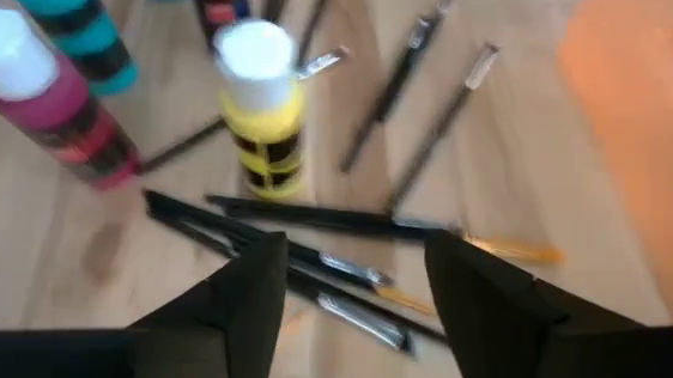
Say the magenta bottle near (x=29, y=80) is blown leftward. Does it drift toward the edge or the middle of the image?
=> the edge
If this image were shown on a transparent display and viewed from its back, is the small yellow paint bottle near (x=255, y=47) to the left or right of the magenta bottle near (x=29, y=80)?
=> left
